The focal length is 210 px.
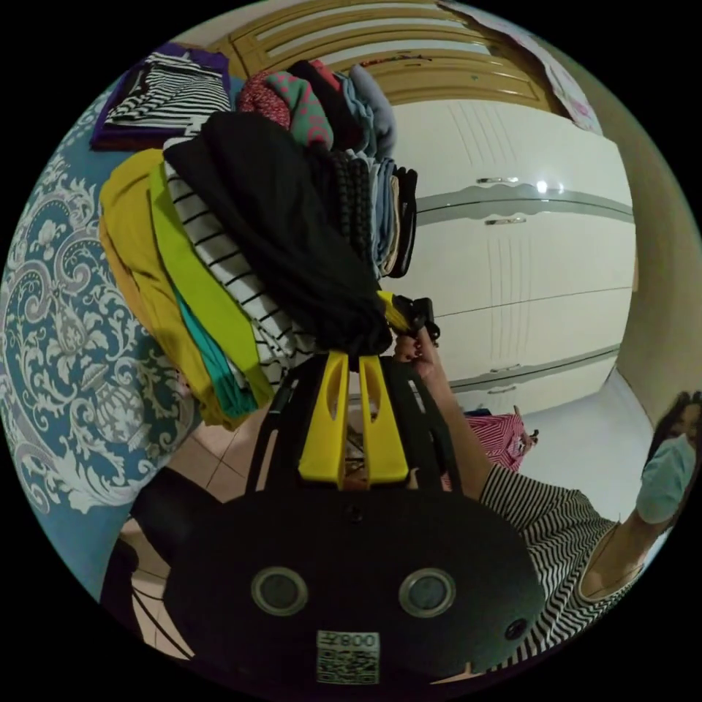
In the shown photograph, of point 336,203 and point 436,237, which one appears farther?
point 436,237

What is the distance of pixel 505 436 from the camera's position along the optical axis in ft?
3.638

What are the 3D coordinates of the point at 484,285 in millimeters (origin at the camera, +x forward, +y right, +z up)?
(958, 722, 400)

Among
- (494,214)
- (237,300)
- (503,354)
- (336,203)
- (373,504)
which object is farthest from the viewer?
(503,354)

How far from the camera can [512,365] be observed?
124.4cm

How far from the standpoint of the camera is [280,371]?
224 mm

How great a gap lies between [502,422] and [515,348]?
1.665 feet

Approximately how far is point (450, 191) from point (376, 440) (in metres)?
1.103

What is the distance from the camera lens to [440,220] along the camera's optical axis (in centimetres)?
80.0

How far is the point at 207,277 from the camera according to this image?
16.5cm

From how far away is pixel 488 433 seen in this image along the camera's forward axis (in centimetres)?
113.5

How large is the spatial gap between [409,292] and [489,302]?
479mm

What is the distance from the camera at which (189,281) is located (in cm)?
15.7

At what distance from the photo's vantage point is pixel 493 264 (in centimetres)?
87.0

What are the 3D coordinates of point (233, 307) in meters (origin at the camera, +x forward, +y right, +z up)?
(0.187, -0.122, 0.052)

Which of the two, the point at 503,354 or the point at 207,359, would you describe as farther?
the point at 503,354

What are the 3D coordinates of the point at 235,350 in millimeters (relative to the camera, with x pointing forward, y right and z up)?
(195, -122, 8)

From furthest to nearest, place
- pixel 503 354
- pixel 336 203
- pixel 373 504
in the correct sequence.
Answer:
pixel 503 354 > pixel 336 203 > pixel 373 504

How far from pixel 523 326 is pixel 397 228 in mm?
1093

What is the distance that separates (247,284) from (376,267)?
0.479 metres

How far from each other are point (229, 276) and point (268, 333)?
7.2 centimetres

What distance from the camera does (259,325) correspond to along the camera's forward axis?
0.665 ft

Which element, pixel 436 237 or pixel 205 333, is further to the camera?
pixel 436 237
